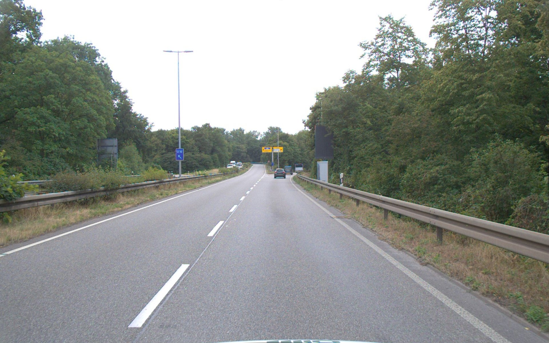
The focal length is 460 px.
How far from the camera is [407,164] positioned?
964 inches

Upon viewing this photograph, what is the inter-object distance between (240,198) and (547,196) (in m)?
14.0

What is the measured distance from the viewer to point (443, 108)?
26574 millimetres

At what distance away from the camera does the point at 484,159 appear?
20.6 meters

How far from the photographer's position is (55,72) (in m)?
47.9

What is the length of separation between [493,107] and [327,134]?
53.5 ft

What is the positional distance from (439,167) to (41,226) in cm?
1648

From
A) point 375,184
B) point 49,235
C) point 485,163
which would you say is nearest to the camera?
point 49,235

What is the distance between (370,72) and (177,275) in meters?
34.1

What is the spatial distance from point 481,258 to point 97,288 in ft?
17.7

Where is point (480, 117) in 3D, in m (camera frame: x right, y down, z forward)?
(10.55, -2.58, 24.17)

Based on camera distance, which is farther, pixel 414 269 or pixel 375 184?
pixel 375 184

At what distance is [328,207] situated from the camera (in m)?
18.2

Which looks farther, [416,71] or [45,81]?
[45,81]

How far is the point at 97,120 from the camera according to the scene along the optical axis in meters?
49.3

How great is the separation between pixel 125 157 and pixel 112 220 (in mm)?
58819

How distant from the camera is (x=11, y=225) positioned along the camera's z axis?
10.8 m

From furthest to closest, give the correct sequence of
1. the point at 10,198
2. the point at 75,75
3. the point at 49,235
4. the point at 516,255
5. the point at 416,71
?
the point at 75,75, the point at 416,71, the point at 10,198, the point at 49,235, the point at 516,255

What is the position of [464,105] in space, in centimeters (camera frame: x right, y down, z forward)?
(967, -315, 2405)

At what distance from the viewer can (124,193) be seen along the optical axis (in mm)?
20417

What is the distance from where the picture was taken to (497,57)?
82.1 feet

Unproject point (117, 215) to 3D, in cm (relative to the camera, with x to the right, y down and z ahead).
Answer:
(-504, 139, 1440)

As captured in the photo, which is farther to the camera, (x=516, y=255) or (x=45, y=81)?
(x=45, y=81)
